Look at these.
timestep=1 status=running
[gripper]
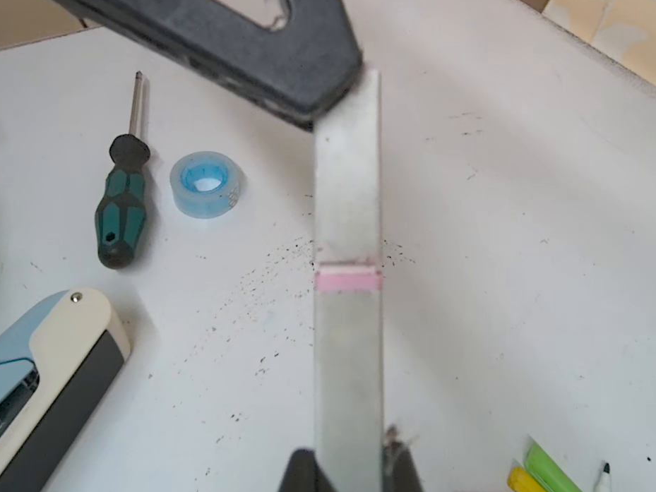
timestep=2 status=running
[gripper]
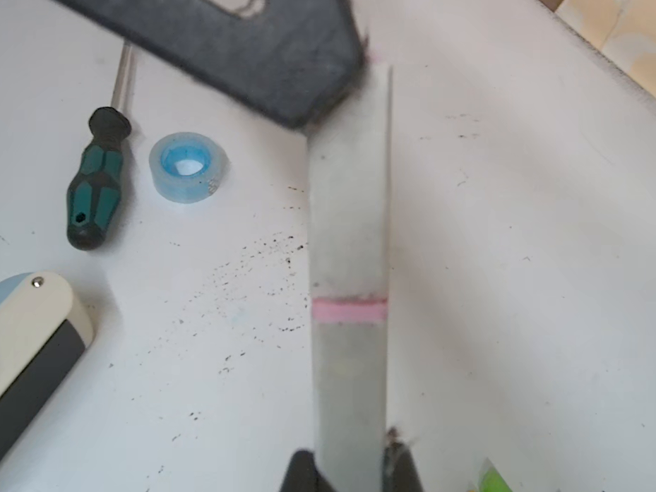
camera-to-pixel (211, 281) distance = 32.9 cm
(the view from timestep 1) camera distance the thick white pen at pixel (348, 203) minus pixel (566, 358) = -24.1 cm
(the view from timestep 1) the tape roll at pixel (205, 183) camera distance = 38.5 cm
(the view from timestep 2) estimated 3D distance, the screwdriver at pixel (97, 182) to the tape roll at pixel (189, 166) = 7.4 cm
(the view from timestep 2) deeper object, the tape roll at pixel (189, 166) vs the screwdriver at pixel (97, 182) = the tape roll
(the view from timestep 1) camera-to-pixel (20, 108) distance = 41.3 cm
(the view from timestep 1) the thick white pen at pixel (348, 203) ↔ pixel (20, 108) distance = 43.4 cm
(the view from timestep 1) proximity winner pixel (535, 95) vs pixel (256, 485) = pixel (256, 485)
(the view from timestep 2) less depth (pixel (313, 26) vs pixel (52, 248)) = pixel (313, 26)
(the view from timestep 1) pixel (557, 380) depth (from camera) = 32.0 cm
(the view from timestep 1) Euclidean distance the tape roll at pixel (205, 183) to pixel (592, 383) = 31.3 cm
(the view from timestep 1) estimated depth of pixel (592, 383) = 32.1 cm
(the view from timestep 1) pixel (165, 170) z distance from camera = 38.9 cm
